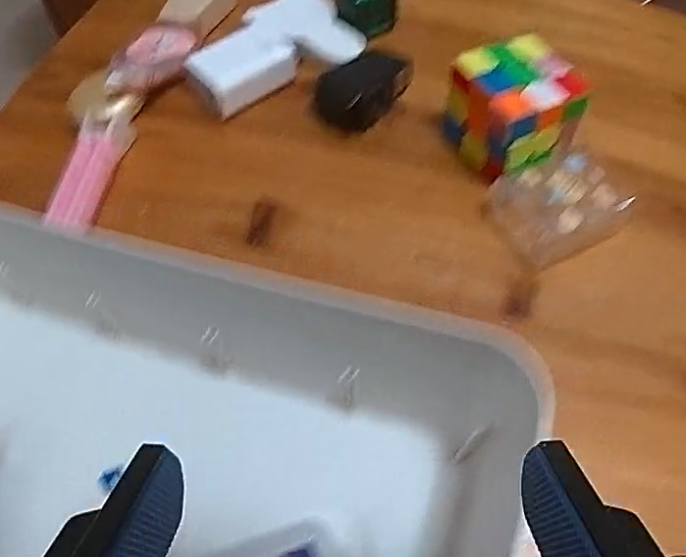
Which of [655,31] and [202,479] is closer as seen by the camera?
[202,479]

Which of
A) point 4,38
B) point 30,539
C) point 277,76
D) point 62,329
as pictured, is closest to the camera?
point 30,539

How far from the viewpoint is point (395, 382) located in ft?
0.735

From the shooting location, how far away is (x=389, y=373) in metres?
0.219

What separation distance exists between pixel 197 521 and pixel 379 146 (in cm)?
21.9

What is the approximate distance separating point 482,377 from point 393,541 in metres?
0.083

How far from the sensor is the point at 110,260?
0.699ft

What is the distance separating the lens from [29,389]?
0.265 metres

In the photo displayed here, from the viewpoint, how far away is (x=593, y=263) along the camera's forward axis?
29.3 centimetres

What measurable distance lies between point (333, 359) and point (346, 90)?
17.0 cm

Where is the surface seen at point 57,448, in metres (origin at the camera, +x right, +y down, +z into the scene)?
(-0.132, 0.078, 0.250)

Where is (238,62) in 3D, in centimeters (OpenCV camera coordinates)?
(-6.2, -12.9, 34.2)

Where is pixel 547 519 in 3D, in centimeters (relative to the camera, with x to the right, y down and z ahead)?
(3.4, 4.0, 9.1)

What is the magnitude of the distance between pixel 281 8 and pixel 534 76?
18.3cm

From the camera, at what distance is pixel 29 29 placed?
1.552m

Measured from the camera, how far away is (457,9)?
410mm

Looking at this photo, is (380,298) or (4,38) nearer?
(380,298)

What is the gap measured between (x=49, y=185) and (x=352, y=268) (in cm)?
19.4

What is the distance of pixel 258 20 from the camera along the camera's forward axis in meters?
0.371

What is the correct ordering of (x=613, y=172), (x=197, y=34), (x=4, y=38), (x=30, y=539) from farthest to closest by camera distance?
(x=4, y=38)
(x=197, y=34)
(x=613, y=172)
(x=30, y=539)

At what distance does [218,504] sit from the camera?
0.237 metres

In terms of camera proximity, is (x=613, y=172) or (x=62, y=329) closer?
(x=62, y=329)

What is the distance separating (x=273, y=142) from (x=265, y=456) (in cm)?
18.0
